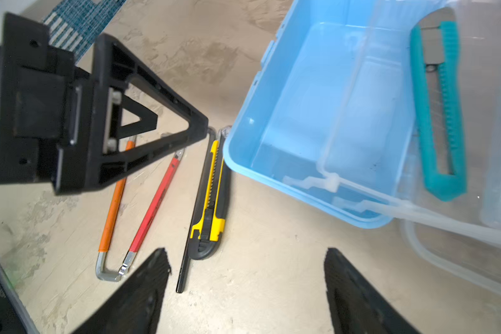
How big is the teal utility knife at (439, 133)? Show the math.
Real size ~ 15.5 cm
Edges: (433, 12), (443, 200)
Size in the image = sqrt((443 - 433)**2 + (200 - 12)**2) = 188 px
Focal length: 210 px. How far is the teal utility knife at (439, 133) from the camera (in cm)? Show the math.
Distance from the camera = focal length * real size / size in the image = 210 * 15.5 / 188 = 17.3 cm
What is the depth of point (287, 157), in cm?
27.1
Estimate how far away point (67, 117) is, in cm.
9.7
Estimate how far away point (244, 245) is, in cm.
25.0
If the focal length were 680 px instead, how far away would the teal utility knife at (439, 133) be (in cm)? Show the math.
Distance from the camera = focal length * real size / size in the image = 680 * 15.5 / 188 = 56.1 cm
